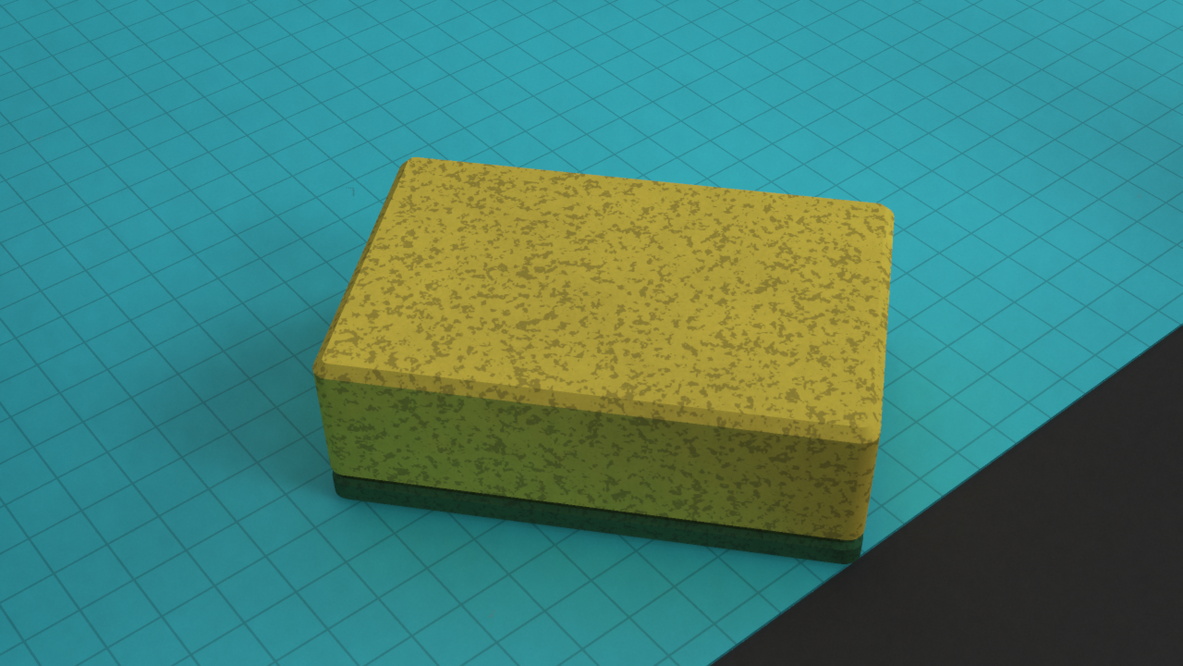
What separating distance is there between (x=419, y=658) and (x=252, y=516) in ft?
0.159

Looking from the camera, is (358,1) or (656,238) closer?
(656,238)

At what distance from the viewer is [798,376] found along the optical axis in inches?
11.15

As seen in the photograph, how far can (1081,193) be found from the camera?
37.9 centimetres

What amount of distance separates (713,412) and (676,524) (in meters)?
0.031

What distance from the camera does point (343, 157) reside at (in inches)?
15.46

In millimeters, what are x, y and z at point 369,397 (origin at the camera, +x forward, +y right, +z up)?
(288, -41, -12)

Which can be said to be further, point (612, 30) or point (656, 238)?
point (612, 30)

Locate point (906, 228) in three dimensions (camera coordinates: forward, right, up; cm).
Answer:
(37.0, 7.4, 2.4)

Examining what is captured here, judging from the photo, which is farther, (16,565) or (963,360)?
(963,360)

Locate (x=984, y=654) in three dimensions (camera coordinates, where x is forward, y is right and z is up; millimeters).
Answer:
(283, 71, -58)

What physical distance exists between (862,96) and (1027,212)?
58 millimetres

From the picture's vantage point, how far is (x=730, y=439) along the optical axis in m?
0.279

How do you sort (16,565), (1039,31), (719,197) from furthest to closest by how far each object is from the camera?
(1039,31)
(719,197)
(16,565)

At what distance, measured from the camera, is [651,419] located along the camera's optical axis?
0.279m

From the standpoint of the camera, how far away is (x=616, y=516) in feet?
0.983

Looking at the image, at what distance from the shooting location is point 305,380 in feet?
1.100

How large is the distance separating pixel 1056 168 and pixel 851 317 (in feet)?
0.389

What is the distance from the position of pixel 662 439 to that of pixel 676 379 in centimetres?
1.1

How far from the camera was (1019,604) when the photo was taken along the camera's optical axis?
0.956ft

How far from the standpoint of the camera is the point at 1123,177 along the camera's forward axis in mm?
383

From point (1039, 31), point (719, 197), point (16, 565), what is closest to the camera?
point (16, 565)

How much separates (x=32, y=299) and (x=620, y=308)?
0.144 meters
